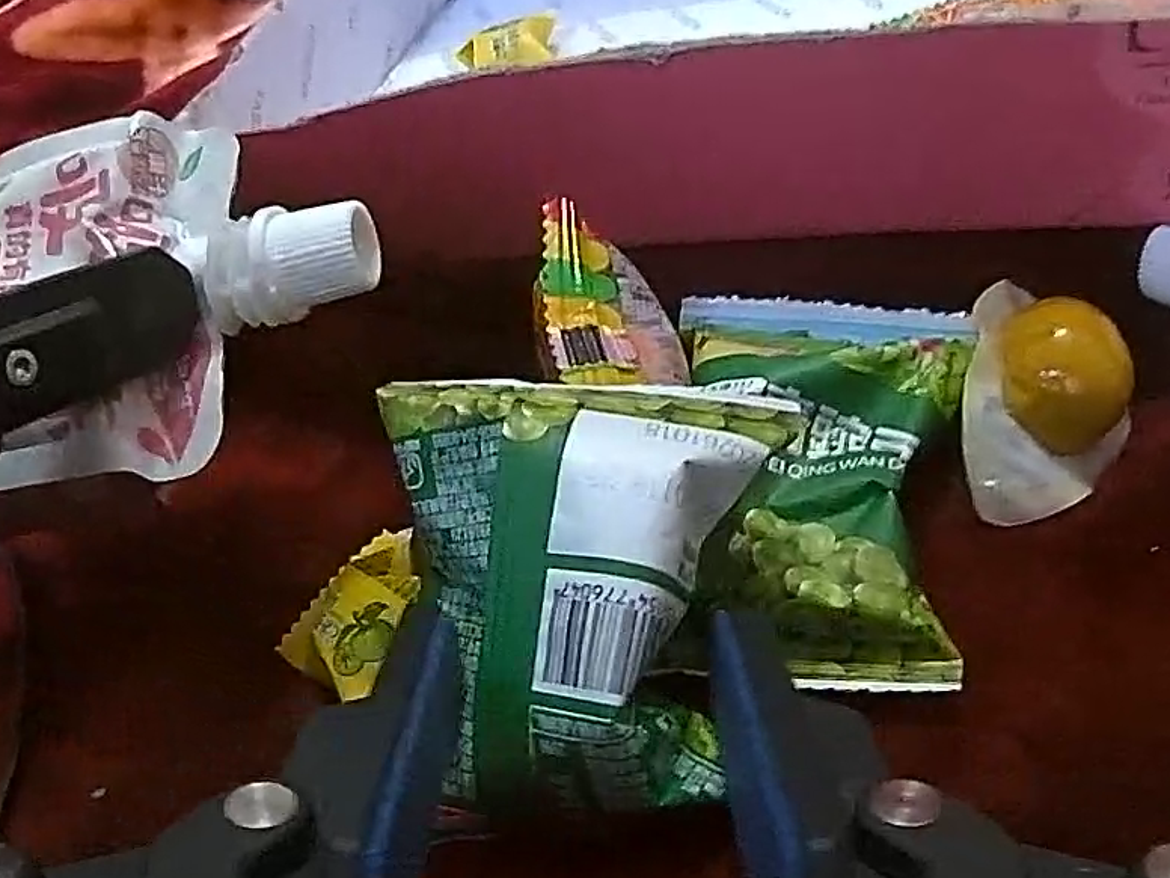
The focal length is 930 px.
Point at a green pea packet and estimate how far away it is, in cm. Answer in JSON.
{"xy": [566, 510], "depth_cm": 11.3}
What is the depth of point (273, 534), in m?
0.187
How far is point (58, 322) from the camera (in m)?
0.113
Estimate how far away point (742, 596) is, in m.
0.129
